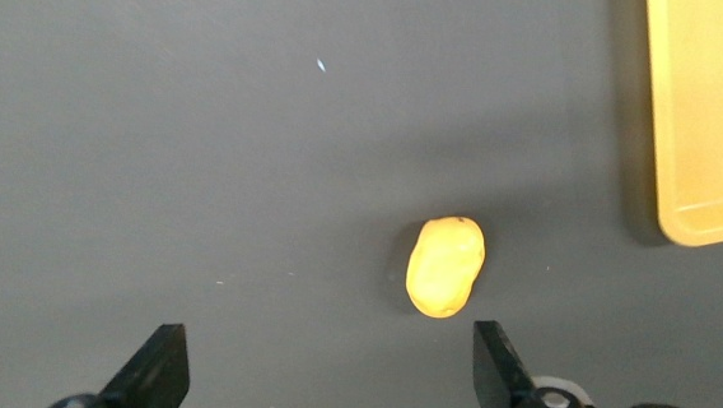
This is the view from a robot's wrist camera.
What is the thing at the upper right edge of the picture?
It looks like part of a yellow tray with rounded corners.
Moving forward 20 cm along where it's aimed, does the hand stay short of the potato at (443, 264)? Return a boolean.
True
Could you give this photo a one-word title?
Gripper
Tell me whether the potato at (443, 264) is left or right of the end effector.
right
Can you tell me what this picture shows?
A lumpy yellow object, perhaps a potato, lies on a plain grey surface between two black gripper fingers, with part of a yellow tray off to the side.
